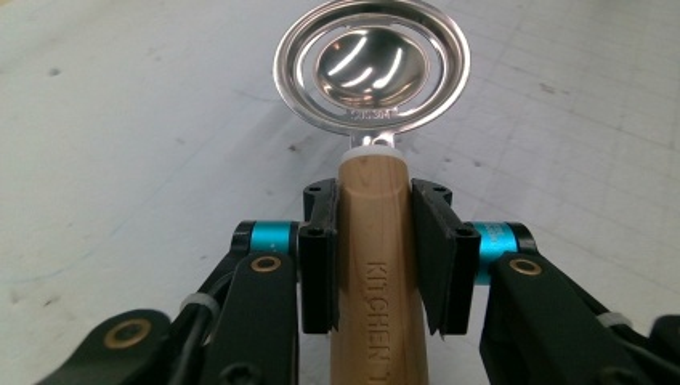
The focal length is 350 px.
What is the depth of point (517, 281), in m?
0.062
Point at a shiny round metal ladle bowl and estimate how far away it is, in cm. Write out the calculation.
Location: (371, 60)
Endpoints: (275, 72), (467, 72)
Size in the image = 467 - 275 = 192 px
Physical size ≈ 6.6 cm
Depth = focal length · physical size / size in the image = 350 · 6.6 / 192 = 12.0 cm
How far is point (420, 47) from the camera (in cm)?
12.8
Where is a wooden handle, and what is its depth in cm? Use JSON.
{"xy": [379, 336], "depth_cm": 7.2}
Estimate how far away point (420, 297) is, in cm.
8.0
